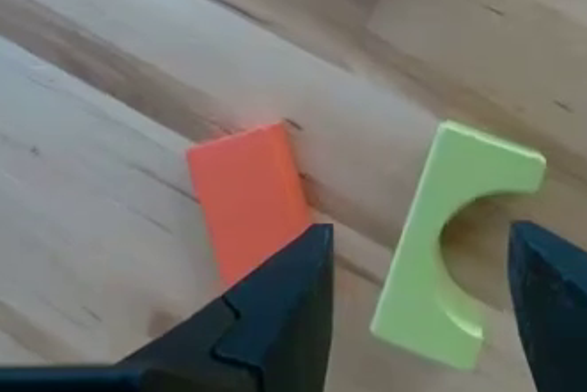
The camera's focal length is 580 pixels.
Would a gripper entering from the left border of the photo reach the light green block near (477,165) sooner than one entering from the right border? -> no
If this photo were printed on thin paper and viewed from the front, which side would the light green block near (477,165) be on, right or left? -> right
Should someone who says the orange block near (242,165) appears right of the gripper in the wrist camera view be corrected? -> yes
